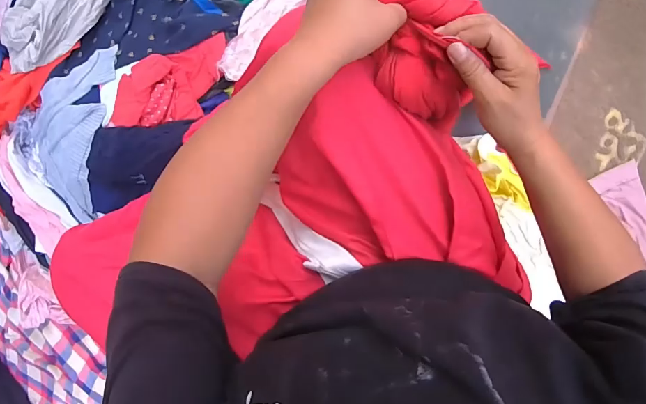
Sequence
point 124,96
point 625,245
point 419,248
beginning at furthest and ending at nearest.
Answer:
point 124,96, point 419,248, point 625,245

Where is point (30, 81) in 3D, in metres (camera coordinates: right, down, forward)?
(-0.639, -0.233, 0.737)

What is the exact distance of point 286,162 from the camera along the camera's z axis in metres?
0.495

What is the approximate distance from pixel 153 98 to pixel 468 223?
1.731ft

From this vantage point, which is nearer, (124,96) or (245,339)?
(245,339)

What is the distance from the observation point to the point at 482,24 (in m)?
0.331

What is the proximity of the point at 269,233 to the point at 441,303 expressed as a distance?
297mm

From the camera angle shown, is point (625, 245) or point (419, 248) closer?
point (625, 245)

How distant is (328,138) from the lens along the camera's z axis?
0.436 metres

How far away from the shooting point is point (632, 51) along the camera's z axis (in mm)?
807

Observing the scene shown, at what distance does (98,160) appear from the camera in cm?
68.5

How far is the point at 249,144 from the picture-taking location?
1.077 feet

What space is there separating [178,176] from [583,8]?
98.5cm

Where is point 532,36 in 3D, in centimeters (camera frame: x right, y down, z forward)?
(47.4, -36.7, 83.2)

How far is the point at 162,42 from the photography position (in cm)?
67.7

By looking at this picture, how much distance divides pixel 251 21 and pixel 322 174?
34.8cm

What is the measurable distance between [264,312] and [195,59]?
0.426m

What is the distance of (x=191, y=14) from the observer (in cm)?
66.3

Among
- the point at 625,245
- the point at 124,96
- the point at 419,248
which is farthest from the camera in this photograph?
the point at 124,96

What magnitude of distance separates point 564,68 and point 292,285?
0.801 metres

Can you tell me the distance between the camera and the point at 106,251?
1.620 ft

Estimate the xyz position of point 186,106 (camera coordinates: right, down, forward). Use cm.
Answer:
(-22.7, -15.2, 66.8)
